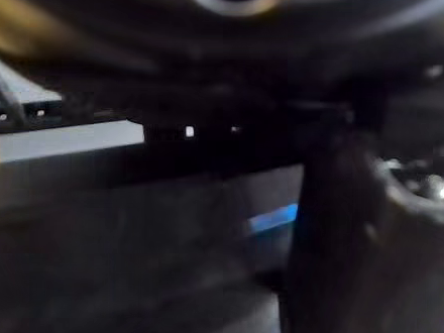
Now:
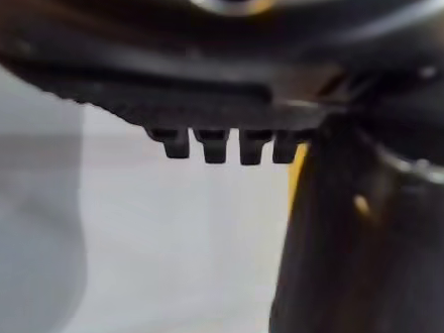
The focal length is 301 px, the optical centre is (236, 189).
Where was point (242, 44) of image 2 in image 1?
on the gripper
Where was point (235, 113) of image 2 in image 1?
on the gripper
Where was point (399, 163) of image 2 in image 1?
moved
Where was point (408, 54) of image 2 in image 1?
on the gripper
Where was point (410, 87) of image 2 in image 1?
on the gripper
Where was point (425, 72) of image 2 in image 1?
on the gripper
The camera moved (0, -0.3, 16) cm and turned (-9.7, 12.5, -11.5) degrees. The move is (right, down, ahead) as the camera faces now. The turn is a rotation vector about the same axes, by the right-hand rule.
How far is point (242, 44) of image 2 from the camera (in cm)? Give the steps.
In image 1: it moves with the camera, so can't triangulate
Depth ≈ 4.3 cm
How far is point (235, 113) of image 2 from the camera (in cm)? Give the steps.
In image 1: it moves with the camera, so can't triangulate
Depth ≈ 5.4 cm
